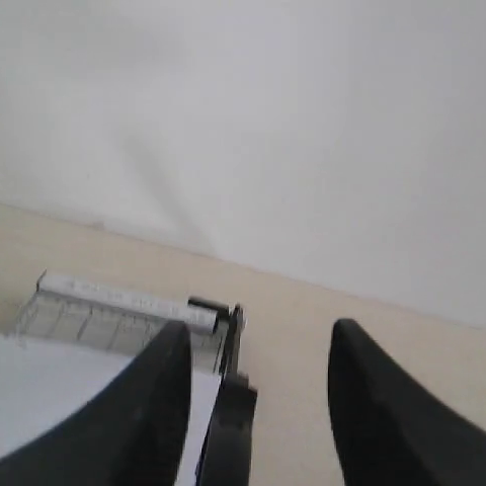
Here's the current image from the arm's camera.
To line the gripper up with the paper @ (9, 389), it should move 18.4 centimetres to the left and 17.3 centimetres down.
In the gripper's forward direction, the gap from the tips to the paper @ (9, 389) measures 20.5 centimetres.
